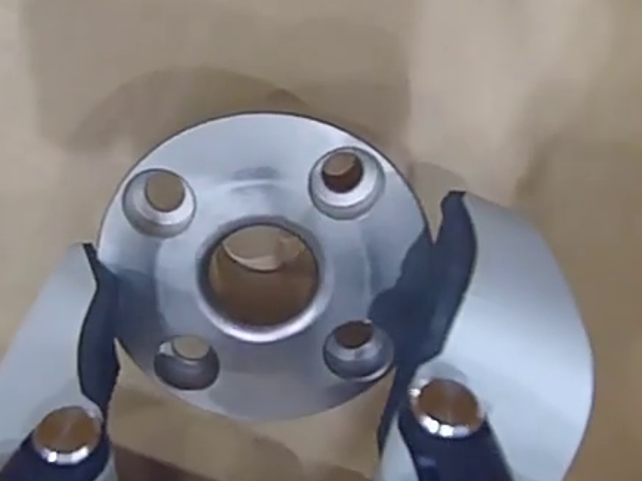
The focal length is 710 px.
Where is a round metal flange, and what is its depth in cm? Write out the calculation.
Location: (217, 198)
Edge pixels: (213, 409), (295, 115)
Size in the image = √((295 - 213)² + (409 - 115)²) = 305 px
Physical size ≈ 5.1 cm
Distance = focal length · physical size / size in the image = 710 · 5.1 / 305 = 11.9 cm
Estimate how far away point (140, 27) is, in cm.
12.7
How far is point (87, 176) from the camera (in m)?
0.139
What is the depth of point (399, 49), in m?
0.125
